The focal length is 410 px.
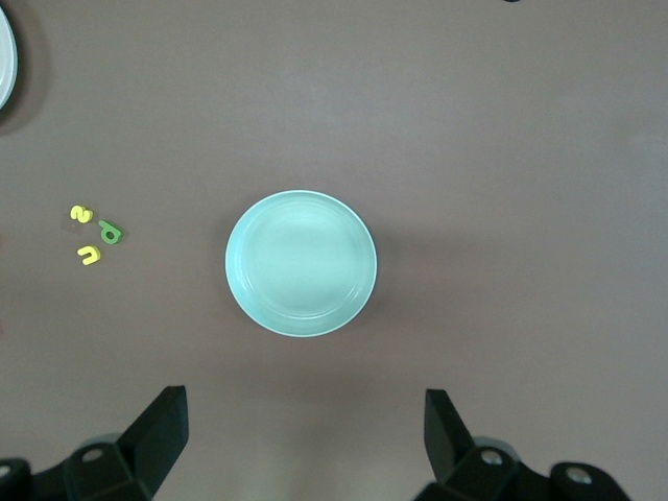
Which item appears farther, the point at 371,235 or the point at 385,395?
the point at 385,395

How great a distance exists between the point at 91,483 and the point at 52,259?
579 mm

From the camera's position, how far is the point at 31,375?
0.599 metres

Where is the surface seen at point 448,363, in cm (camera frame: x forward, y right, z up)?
(58.2, 16.1, -16.1)

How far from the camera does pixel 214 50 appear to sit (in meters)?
0.500

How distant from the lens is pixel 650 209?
1.744 ft

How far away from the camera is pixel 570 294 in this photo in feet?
1.830

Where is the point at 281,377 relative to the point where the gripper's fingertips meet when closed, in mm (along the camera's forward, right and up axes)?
(428, -70, -124)

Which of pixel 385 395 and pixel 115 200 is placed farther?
pixel 385 395

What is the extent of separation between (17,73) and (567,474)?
2.233 feet

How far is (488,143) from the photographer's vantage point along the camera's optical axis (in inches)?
20.38

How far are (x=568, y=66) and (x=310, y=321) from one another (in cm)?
46.5

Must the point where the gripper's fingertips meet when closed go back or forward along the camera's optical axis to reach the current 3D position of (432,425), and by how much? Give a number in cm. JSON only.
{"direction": "back", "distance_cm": 2.7}

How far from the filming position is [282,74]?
1.657 ft

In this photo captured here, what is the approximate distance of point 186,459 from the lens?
62.5 centimetres

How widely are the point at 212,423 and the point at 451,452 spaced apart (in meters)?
0.580

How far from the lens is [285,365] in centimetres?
58.8

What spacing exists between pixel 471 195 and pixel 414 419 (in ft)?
1.104

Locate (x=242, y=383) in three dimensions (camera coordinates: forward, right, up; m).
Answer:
(0.596, -0.139, -0.194)

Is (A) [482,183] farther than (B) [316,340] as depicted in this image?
No

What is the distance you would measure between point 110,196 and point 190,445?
390 millimetres

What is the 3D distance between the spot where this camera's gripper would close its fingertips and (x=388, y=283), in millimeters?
404

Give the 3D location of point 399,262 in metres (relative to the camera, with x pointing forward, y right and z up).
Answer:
(0.553, 0.085, -0.014)

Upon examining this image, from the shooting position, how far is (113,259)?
56.0cm

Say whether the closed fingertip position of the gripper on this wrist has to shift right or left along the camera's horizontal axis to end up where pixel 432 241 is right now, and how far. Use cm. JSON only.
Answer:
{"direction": "right", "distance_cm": 14.0}
